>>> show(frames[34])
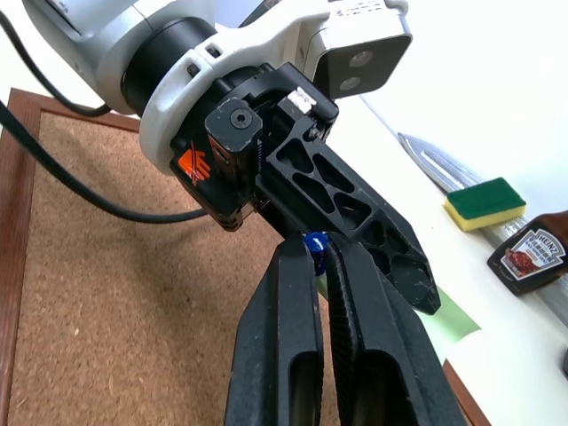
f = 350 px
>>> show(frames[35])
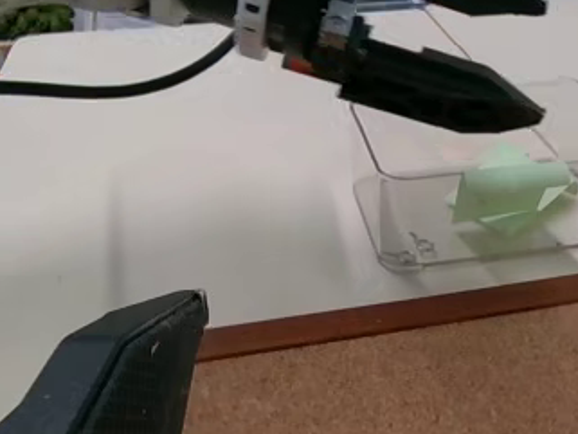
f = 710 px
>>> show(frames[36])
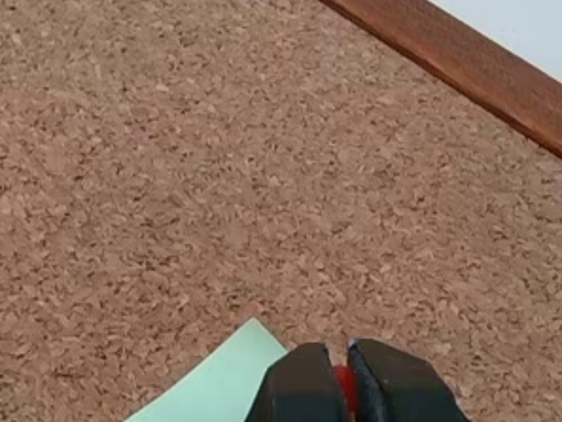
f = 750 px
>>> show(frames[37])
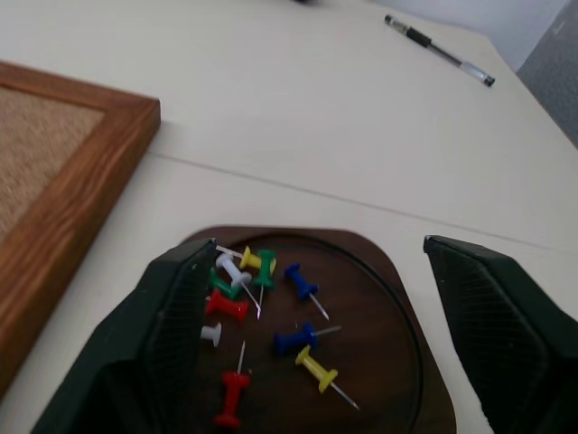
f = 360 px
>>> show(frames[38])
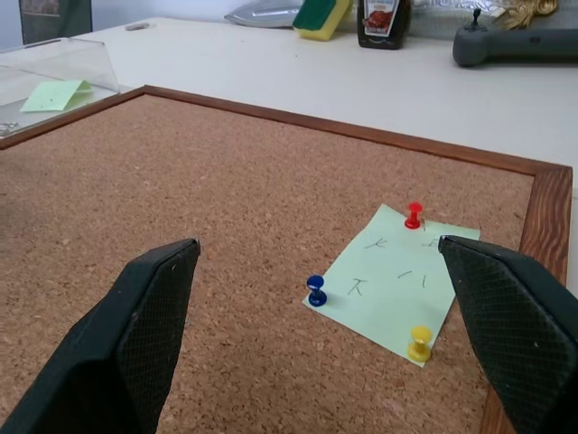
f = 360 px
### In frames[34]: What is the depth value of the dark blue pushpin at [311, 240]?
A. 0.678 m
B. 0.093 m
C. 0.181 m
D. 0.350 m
B

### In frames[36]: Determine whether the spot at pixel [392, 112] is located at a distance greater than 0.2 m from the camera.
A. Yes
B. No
B

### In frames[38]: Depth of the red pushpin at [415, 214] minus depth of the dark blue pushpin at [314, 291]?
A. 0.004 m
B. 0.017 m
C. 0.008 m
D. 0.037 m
D

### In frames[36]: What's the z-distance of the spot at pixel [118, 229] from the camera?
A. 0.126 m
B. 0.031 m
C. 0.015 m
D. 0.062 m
A

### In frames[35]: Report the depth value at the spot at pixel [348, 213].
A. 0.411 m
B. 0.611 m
A

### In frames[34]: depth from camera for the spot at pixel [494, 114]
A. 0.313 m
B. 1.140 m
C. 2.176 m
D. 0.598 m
D

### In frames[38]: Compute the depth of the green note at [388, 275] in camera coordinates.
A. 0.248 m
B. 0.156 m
B

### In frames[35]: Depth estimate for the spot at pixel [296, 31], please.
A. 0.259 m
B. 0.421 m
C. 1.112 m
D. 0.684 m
A

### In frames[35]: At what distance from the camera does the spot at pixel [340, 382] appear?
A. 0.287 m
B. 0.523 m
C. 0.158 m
A

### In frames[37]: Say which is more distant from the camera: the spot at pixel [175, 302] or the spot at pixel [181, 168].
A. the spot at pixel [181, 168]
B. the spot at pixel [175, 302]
A

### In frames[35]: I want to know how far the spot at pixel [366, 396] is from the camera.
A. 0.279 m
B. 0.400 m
A

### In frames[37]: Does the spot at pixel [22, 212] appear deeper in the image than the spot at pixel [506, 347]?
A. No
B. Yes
B

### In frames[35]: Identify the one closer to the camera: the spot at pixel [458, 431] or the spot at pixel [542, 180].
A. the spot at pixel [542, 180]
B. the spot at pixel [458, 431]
B

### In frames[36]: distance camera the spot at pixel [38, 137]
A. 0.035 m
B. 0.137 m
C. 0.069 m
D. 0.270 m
B

